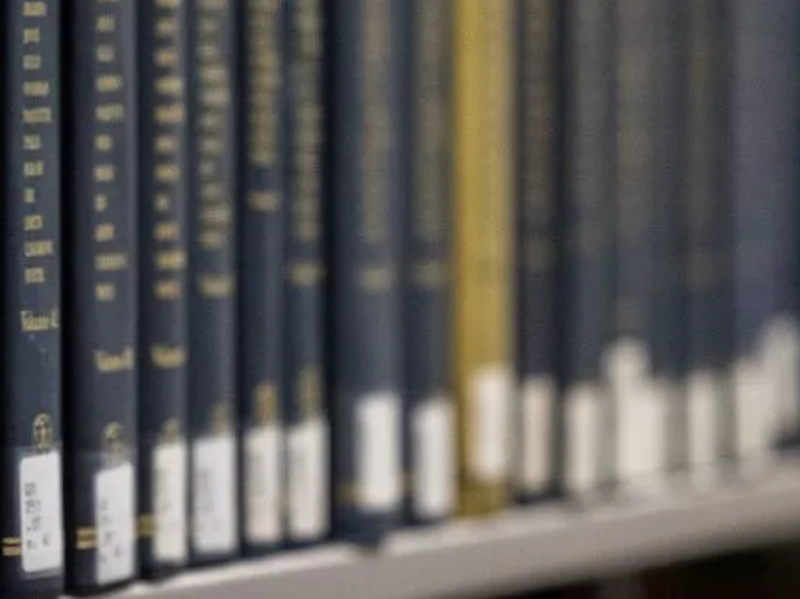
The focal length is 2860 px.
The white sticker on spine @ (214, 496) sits 74 cm from the camera.
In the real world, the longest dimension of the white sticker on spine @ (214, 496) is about 3 cm.
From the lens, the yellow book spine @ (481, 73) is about 79 cm away.
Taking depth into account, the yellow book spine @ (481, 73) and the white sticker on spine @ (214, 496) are 14 cm apart.
